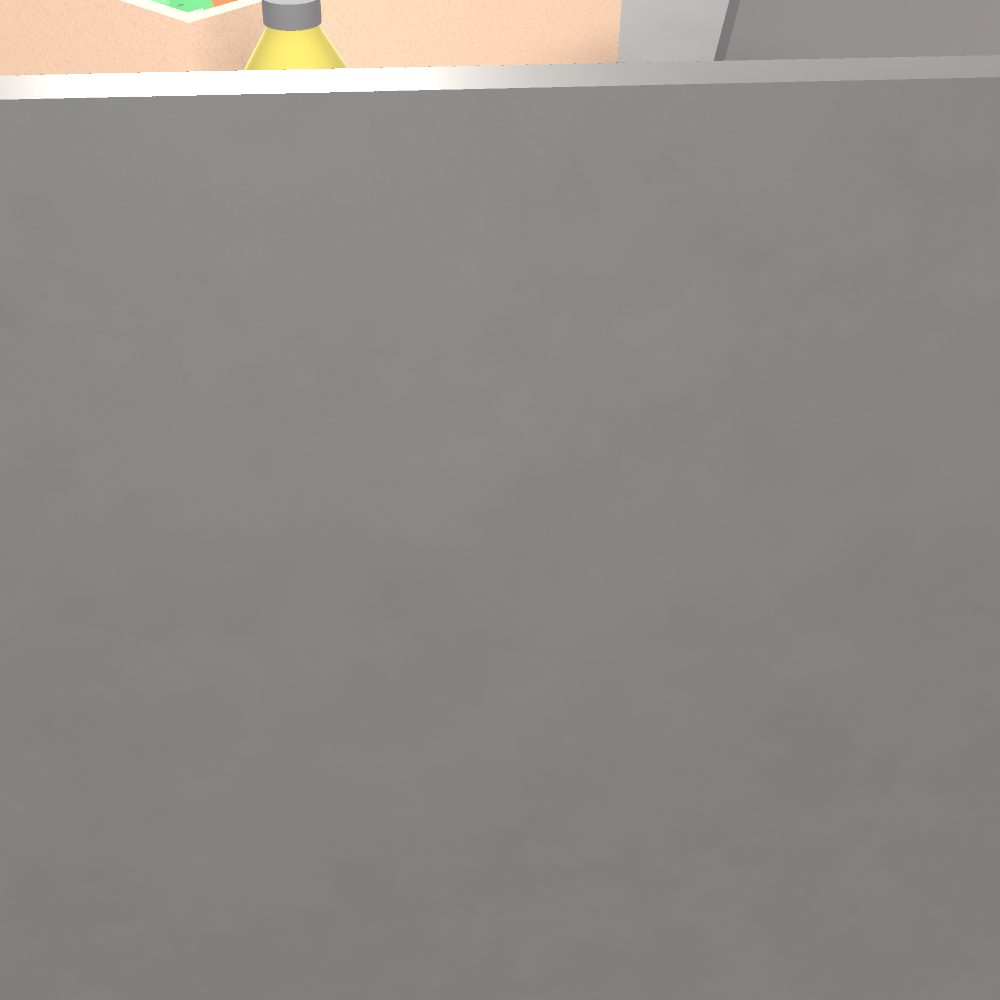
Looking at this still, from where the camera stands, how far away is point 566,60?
95.8cm

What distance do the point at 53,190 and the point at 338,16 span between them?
420mm

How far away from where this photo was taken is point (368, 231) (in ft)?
1.36

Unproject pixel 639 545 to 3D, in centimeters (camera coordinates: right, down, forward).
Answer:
(5.3, 1.7, 50.5)

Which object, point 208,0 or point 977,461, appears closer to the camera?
point 977,461

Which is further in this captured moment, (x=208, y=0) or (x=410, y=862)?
(x=208, y=0)

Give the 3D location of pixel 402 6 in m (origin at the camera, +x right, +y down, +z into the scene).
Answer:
(-0.059, -0.301, 0.805)

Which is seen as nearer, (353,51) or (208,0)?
(353,51)

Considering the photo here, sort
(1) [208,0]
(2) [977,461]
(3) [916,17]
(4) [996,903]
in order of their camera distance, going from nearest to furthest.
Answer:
1. (2) [977,461]
2. (4) [996,903]
3. (3) [916,17]
4. (1) [208,0]

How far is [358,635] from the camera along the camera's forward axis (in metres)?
0.52

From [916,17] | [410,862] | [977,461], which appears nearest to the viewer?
[977,461]

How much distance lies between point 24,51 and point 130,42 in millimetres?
112

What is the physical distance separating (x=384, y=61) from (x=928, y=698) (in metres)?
0.50

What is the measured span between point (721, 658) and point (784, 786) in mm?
93

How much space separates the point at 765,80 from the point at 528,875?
0.38 m

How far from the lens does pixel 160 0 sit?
0.90m

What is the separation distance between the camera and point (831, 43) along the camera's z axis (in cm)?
88.6

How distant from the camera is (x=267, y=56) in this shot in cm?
67.8

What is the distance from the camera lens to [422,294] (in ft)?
1.41

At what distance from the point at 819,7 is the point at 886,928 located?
23.18 inches

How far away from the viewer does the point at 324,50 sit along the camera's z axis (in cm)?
68.3

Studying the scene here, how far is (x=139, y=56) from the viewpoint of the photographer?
2.387 ft

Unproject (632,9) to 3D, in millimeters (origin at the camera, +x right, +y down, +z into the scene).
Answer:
(112, -414, 1115)
